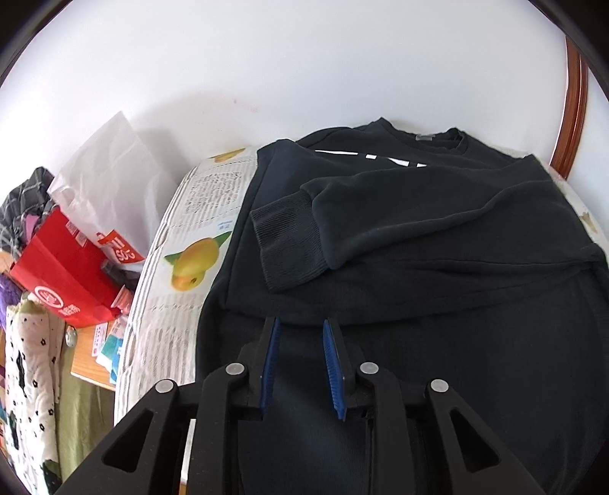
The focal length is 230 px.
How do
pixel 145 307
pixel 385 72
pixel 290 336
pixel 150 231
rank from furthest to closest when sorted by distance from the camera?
pixel 150 231 > pixel 385 72 > pixel 145 307 > pixel 290 336

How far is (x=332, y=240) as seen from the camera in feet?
0.56

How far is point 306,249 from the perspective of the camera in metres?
0.18

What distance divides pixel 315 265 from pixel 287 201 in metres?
0.08

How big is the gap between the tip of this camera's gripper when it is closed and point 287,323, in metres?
0.04

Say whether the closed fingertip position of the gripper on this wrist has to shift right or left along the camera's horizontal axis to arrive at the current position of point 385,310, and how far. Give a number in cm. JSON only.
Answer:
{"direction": "right", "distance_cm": 6.3}

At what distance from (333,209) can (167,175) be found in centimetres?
35.0

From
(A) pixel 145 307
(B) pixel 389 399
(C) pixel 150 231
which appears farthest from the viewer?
(C) pixel 150 231

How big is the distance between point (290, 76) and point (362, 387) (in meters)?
0.40

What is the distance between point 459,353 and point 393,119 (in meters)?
0.39

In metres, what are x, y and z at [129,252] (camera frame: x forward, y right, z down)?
(0.354, -0.322, -0.022)

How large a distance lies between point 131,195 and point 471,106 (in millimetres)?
662

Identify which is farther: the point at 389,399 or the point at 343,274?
the point at 343,274

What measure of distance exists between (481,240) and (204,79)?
0.45 meters

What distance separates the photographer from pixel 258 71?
272mm

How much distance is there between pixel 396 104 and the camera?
31.7cm

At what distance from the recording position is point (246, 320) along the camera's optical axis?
166mm

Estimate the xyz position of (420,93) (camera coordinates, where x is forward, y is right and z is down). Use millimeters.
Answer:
(294, 213, -305)

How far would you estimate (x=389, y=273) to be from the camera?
179 mm

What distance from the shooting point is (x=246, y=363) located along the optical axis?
0.08m

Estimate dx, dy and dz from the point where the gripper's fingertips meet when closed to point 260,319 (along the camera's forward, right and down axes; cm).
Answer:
(3.5, -3.0, 0.6)

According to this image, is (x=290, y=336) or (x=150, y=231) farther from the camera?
(x=150, y=231)

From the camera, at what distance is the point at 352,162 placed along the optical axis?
0.26m

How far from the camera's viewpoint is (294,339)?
15.7cm

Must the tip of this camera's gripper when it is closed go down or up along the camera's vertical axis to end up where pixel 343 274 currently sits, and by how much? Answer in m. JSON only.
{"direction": "up", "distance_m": 0.026}

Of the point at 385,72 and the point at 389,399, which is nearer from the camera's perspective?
the point at 389,399

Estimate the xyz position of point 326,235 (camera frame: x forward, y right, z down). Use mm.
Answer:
(175, 19, -22)
